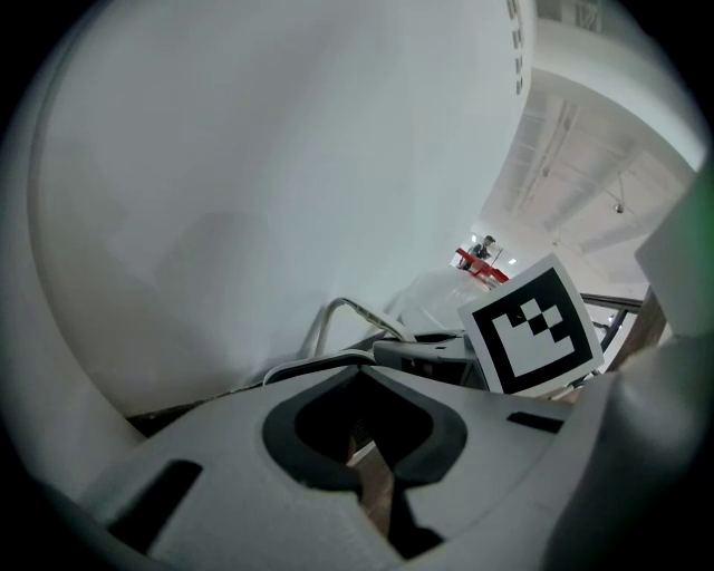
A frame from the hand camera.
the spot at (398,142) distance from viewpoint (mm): 179
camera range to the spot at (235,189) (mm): 103
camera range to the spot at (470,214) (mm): 634
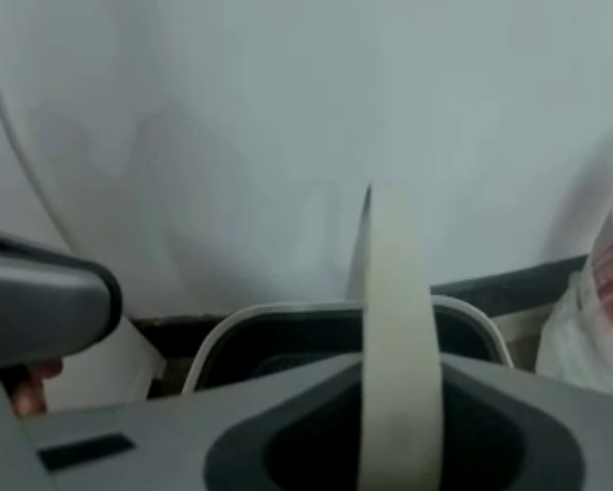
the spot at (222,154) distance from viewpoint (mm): 270
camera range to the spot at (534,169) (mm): 238
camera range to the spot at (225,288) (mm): 398
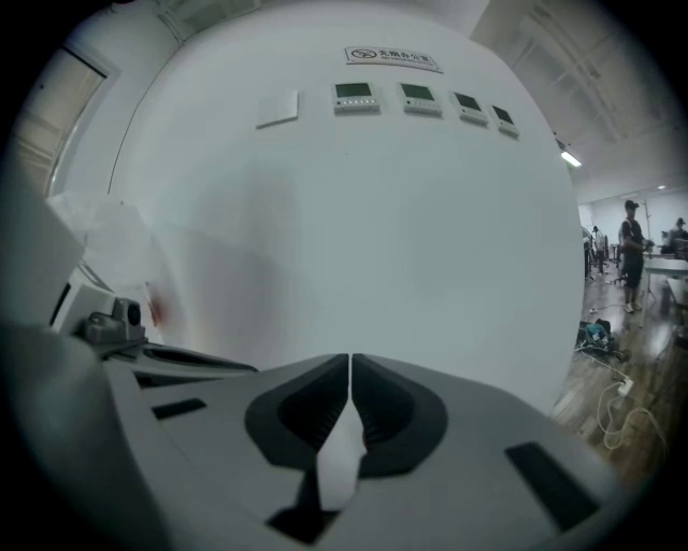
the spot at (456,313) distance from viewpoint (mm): 247
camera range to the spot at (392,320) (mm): 246
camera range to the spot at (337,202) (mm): 235
